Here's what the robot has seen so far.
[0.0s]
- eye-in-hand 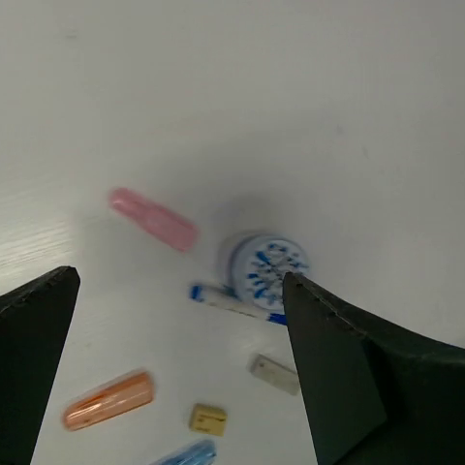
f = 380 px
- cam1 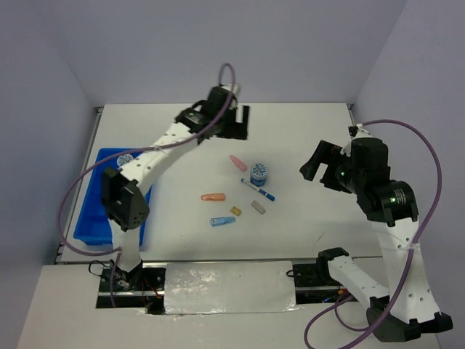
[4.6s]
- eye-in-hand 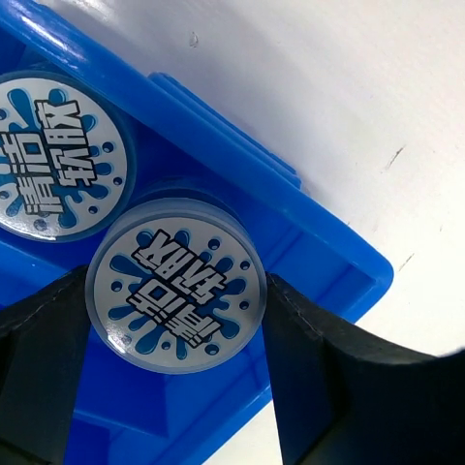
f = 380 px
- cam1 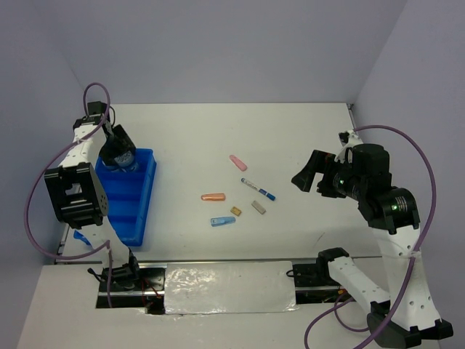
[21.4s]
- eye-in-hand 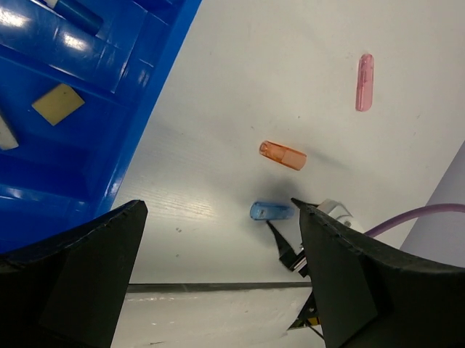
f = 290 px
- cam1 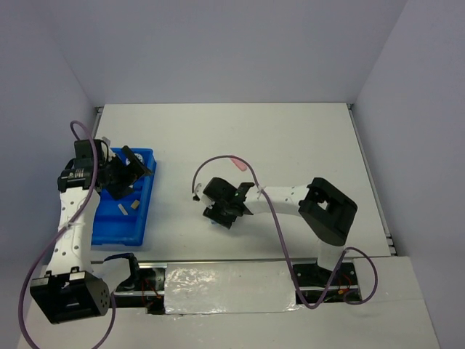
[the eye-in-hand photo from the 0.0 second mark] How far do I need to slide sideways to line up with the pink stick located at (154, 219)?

30 millimeters left.

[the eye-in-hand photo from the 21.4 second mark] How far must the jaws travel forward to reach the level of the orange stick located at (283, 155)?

191 millimeters.

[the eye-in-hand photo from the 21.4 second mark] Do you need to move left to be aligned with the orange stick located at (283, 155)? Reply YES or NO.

NO.

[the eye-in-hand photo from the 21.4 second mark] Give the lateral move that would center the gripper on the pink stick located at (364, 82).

202 millimeters right.

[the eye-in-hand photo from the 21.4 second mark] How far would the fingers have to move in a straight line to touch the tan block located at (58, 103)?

172 millimeters.

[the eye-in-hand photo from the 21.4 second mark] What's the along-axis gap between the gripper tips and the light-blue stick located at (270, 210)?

151 millimeters.

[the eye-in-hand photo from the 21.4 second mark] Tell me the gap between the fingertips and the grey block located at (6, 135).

181 millimeters.

